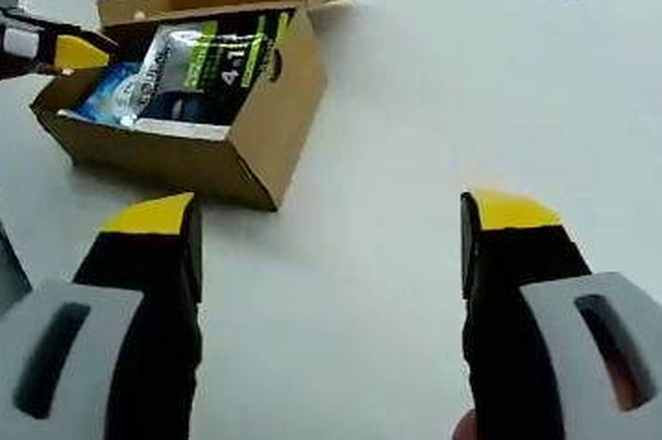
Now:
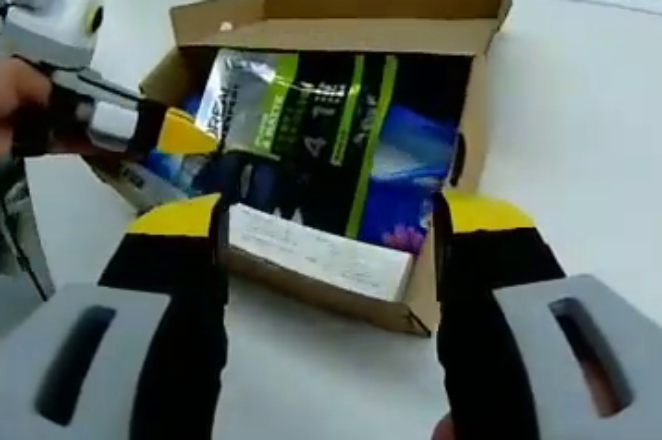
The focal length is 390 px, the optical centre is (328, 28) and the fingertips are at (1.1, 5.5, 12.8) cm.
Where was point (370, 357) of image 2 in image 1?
[235, 230]
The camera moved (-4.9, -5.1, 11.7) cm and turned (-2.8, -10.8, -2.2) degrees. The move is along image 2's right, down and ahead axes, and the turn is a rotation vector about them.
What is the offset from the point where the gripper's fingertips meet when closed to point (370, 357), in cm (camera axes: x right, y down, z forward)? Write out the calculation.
Match in image 1: (235, 230)
Lens distortion: too large to triangulate
Depth by eye: about 16.7 cm
Right of the camera: about 2.5 cm
Down from the camera: about 19.4 cm
From the fingertips = (right, down, depth) - fingertips = (2.5, 19.4, 16.7) - (1.1, 5.5, 12.8) = (1.4, 13.9, 3.9) cm
Would the fingertips close on that exact spot? no
